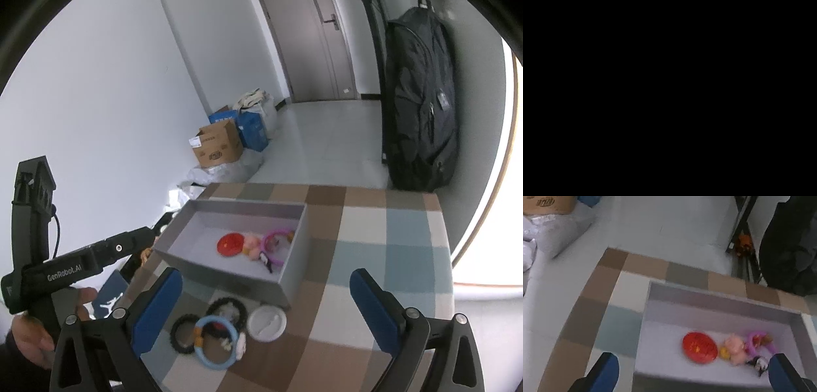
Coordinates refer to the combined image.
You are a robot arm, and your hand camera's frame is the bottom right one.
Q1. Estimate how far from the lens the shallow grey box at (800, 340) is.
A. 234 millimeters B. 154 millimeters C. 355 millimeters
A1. A.

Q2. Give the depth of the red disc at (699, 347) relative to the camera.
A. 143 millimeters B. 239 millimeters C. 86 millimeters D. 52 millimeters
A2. B.

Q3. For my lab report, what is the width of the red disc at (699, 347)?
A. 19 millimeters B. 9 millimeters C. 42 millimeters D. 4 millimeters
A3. C.

